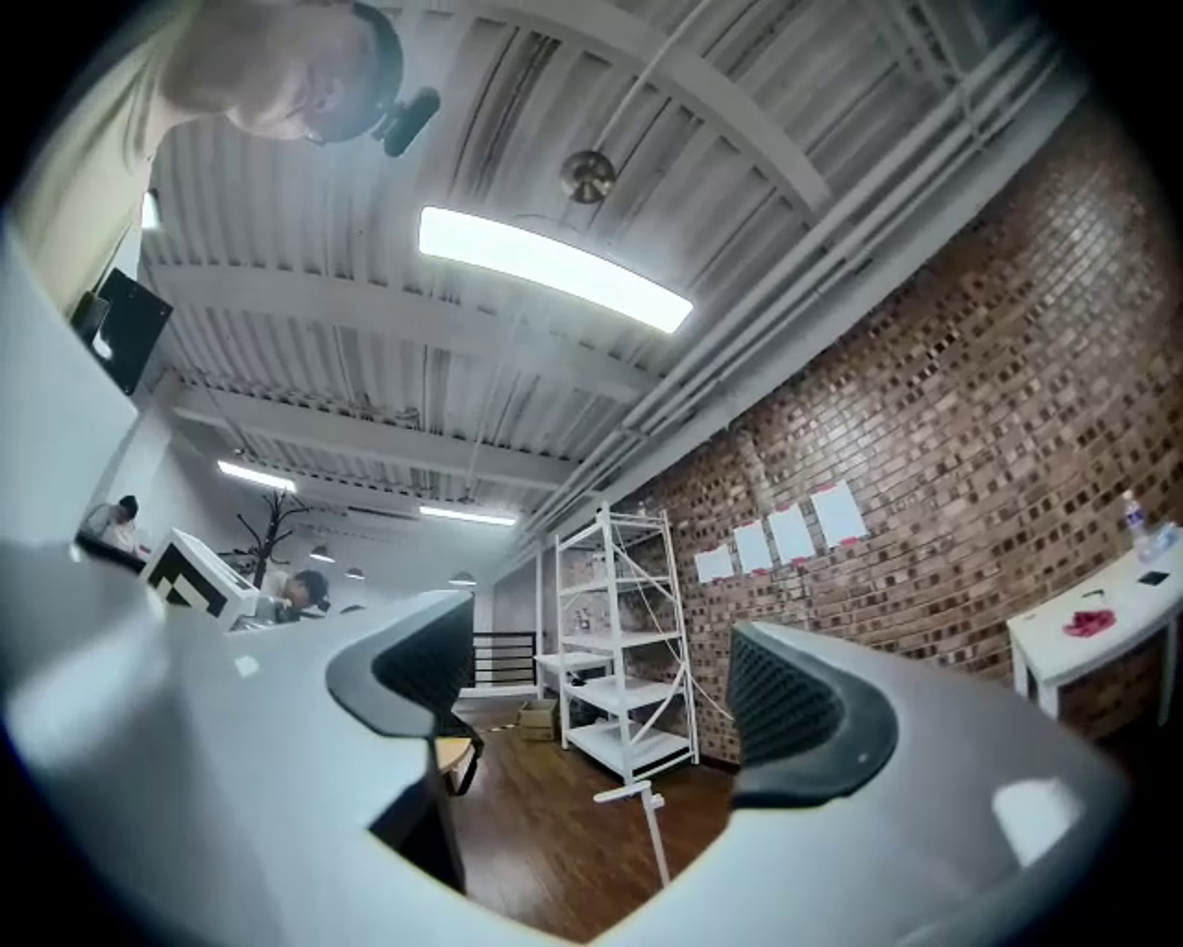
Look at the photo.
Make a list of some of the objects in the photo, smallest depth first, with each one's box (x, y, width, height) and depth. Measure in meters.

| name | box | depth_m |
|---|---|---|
| ceiling light | [420, 207, 273, 126] | 0.804 |
| white paper sheet | [811, 481, 56, 66] | 1.155 |
| white paper sheet | [767, 503, 48, 63] | 1.339 |
| white paper sheet | [734, 520, 39, 53] | 1.559 |
| white metal shelf | [560, 631, 120, 20] | 1.709 |
| white metal shelf | [571, 675, 104, 41] | 1.734 |
| white paper sheet | [695, 544, 39, 40] | 1.758 |

